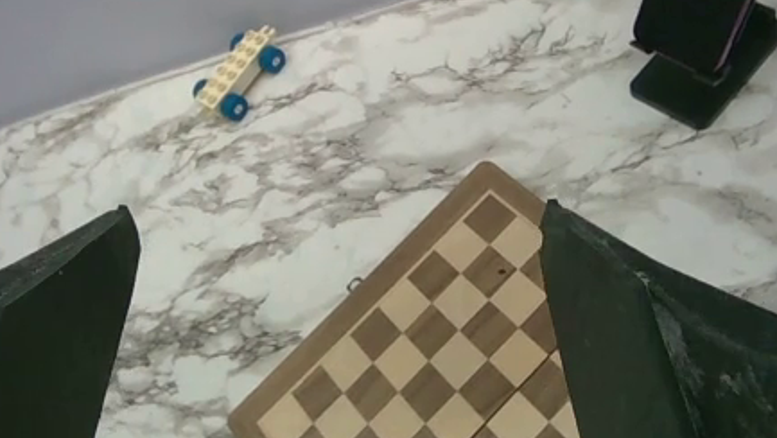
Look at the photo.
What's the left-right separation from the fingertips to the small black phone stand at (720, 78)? Right by 0.264m
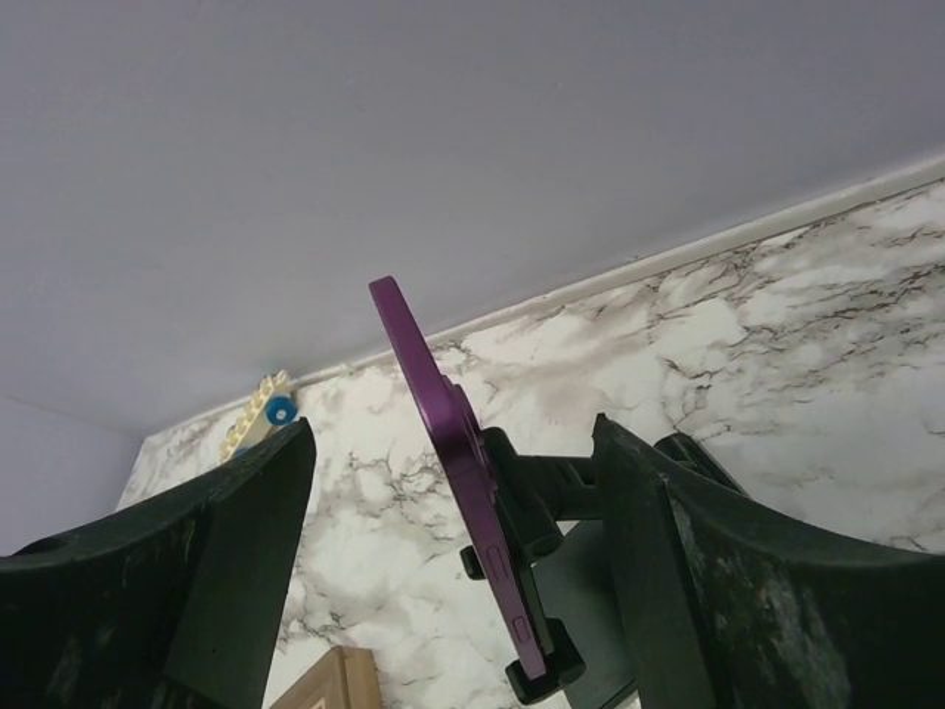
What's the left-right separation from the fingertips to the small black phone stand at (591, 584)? Right by 0.057m
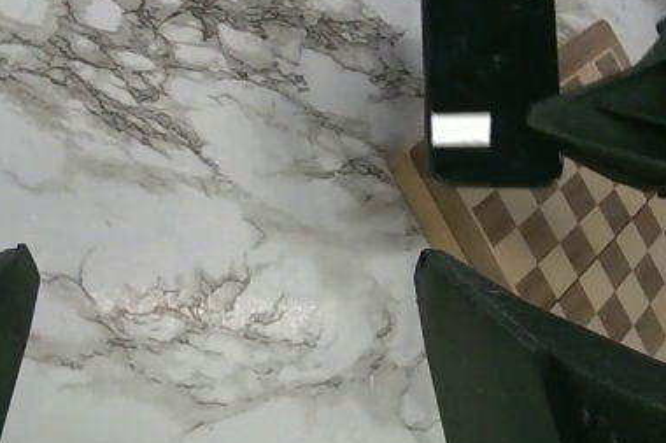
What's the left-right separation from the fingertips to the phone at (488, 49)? Right by 0.128m
